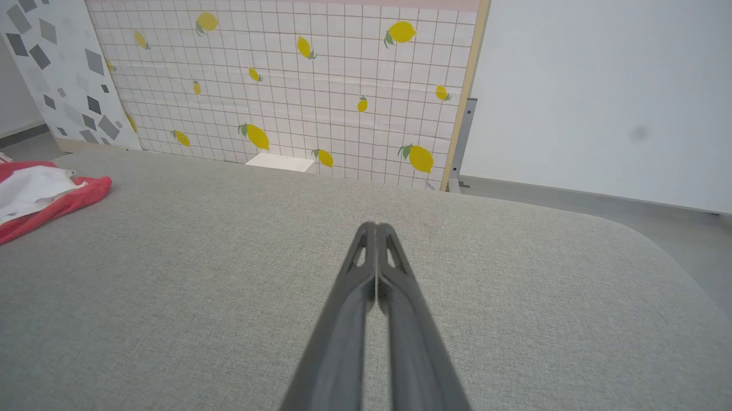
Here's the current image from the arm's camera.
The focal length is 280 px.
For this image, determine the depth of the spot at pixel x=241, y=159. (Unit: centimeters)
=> 107 centimeters
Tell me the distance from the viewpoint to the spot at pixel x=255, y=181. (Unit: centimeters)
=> 44 centimeters
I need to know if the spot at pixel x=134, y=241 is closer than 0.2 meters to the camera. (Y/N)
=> N
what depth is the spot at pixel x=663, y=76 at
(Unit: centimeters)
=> 80 centimeters
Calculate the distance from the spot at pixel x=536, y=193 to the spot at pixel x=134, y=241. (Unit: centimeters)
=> 122 centimeters
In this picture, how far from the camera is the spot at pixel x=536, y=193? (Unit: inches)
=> 43 inches
